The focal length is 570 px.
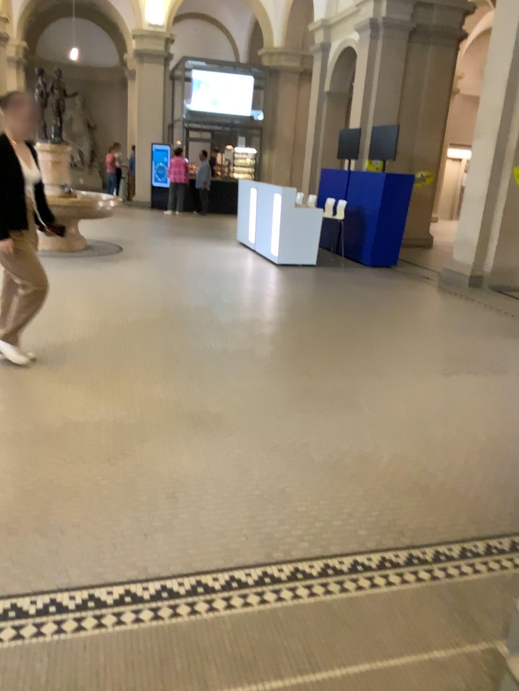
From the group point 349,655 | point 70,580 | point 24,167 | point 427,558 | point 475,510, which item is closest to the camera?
point 349,655

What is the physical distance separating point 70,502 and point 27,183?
216 centimetres

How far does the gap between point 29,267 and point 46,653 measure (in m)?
2.65

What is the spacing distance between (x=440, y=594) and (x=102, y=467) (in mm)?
1590

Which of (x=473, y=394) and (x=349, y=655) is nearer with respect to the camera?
(x=349, y=655)

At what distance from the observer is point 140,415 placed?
332 cm

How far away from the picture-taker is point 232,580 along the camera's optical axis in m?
2.07

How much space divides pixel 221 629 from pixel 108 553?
557mm

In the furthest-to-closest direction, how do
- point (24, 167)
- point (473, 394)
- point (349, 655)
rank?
point (473, 394), point (24, 167), point (349, 655)

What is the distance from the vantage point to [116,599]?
194cm

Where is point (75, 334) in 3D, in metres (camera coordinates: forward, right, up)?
(4.57, -1.47, 0.07)

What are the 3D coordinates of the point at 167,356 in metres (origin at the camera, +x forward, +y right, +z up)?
(4.30, -0.70, -0.10)

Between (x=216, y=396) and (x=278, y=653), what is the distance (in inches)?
79.9

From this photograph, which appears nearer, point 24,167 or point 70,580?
point 70,580

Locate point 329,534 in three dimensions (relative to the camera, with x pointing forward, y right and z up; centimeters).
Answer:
(238, 29, -79)

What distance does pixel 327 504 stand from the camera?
2592 mm

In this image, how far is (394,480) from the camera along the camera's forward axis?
2.84 metres

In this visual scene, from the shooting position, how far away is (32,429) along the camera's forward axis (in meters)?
3.07

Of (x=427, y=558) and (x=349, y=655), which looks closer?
(x=349, y=655)

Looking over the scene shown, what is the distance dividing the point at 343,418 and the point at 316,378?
26.3 inches

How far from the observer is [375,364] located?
452cm

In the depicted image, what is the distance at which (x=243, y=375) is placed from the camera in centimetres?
407

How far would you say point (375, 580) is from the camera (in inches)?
84.1
